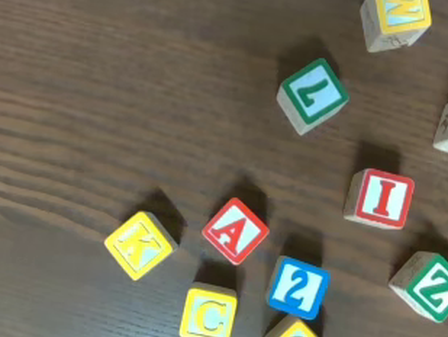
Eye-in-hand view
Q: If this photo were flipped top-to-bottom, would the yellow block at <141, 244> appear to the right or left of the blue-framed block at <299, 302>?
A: Left
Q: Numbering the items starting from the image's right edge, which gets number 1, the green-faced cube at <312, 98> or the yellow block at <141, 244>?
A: The green-faced cube
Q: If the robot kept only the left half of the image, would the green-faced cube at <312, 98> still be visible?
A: No
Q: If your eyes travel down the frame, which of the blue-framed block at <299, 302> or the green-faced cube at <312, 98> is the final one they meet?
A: The blue-framed block
